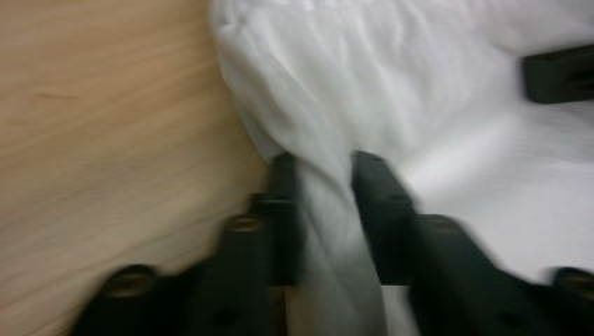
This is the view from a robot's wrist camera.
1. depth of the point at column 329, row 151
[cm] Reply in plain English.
From where the picture was taken, the point at column 329, row 151 is about 9.7 cm away.
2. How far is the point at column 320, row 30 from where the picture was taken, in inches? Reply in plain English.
The z-distance from the camera to the point at column 320, row 30 is 4.8 in.
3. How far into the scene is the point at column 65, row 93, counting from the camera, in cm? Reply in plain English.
The point at column 65, row 93 has a depth from the camera of 11.3 cm.
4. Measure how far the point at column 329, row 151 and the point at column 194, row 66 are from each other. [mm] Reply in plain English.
The point at column 329, row 151 and the point at column 194, row 66 are 72 mm apart.
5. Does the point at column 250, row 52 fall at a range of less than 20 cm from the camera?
Yep
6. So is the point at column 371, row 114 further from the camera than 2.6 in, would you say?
Yep
